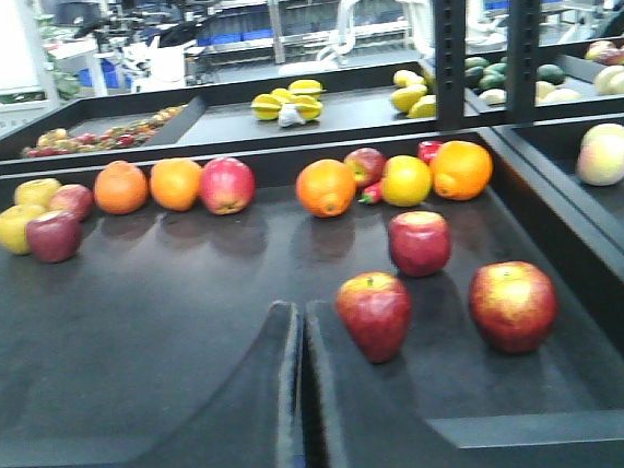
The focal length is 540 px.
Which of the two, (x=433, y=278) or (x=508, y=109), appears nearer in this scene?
(x=433, y=278)

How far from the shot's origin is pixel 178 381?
1.782 ft

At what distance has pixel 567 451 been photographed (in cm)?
34.6

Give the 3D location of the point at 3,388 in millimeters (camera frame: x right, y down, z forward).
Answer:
(-317, 159, 563)

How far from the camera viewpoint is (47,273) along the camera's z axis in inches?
31.46

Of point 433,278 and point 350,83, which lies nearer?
point 433,278

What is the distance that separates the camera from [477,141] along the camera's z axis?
964mm

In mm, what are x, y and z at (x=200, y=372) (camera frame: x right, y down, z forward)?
(-112, 140, 551)

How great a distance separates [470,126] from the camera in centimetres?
106.6

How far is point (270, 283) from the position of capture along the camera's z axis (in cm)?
69.7

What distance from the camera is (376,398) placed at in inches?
3.16

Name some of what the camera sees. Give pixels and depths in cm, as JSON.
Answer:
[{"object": "raised side wall", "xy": [566, 212], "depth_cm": 62.6}]

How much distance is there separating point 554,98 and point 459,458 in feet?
3.861

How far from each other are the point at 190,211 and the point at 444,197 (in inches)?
17.44

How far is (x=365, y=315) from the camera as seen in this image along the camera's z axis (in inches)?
19.46

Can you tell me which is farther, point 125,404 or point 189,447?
point 125,404

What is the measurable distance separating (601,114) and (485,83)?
42.2cm

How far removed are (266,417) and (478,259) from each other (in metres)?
0.654
